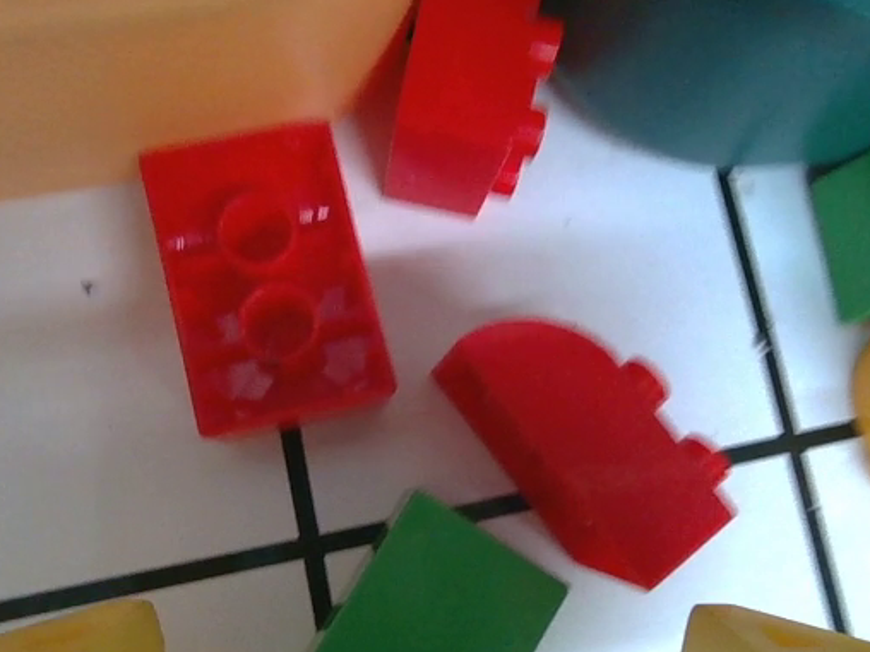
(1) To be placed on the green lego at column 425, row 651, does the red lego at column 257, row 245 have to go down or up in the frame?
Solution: down
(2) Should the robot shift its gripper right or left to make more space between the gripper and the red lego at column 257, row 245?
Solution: right
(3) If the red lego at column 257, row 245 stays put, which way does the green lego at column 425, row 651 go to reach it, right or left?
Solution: left
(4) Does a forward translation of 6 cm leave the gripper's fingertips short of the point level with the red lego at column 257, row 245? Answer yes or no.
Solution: no
